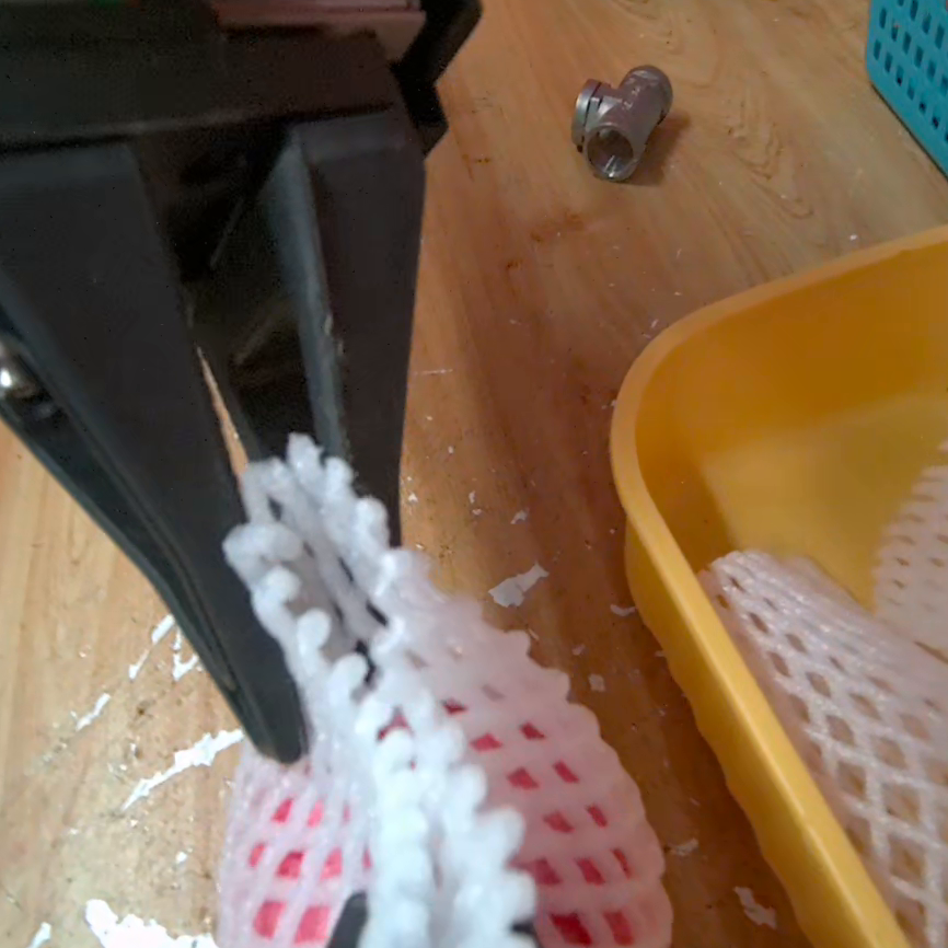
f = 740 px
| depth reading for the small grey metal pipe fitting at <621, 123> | 32.2 cm |
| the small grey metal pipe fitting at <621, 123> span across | 3.8 cm |
